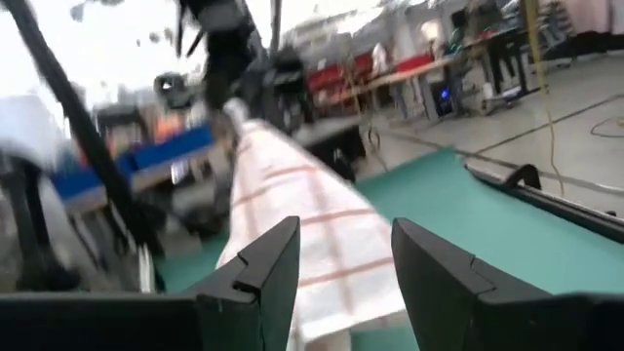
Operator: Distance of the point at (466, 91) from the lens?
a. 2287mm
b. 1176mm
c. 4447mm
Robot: c. 4447mm
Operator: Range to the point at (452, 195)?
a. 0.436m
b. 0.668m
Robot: b. 0.668m
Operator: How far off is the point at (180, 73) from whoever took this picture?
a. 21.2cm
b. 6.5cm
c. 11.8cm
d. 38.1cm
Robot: d. 38.1cm
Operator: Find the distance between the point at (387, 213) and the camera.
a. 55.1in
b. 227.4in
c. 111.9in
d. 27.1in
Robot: d. 27.1in
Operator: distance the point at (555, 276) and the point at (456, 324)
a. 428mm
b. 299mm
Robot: a. 428mm
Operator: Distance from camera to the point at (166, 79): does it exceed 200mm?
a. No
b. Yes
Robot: b. Yes
